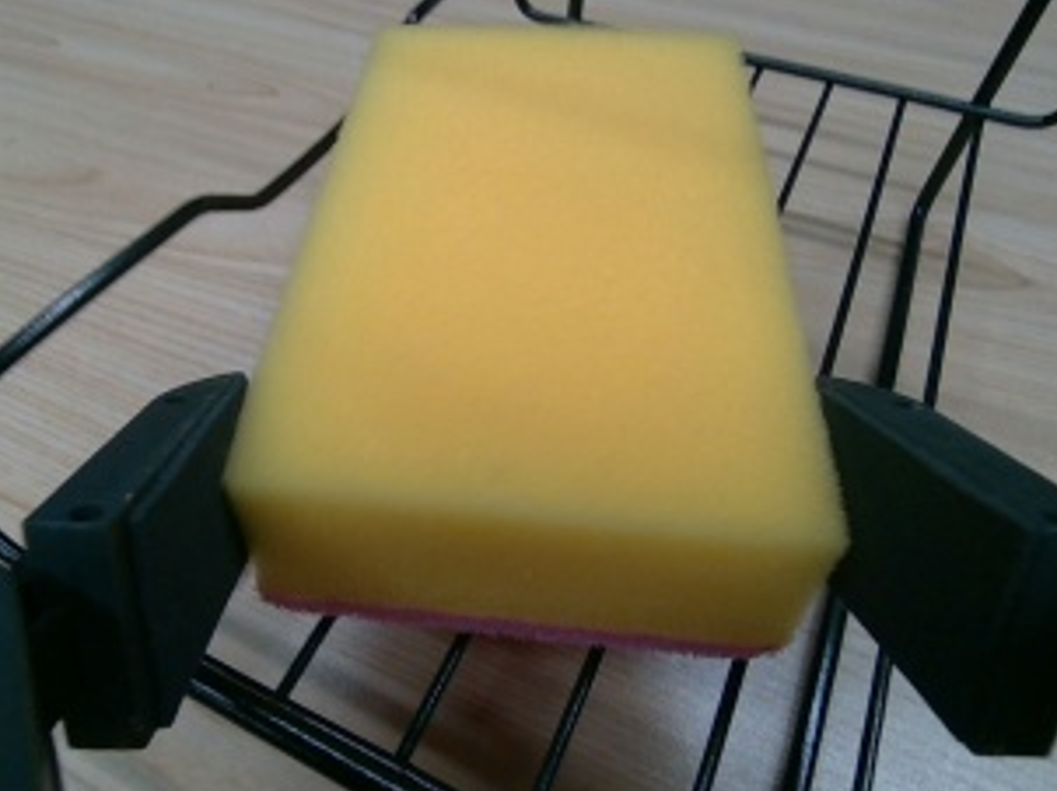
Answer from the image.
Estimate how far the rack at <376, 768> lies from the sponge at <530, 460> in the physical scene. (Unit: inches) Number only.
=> 1.6
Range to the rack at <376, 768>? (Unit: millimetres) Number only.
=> 87
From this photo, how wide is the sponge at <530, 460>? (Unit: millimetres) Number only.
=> 59
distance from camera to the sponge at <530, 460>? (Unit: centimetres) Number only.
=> 7.6
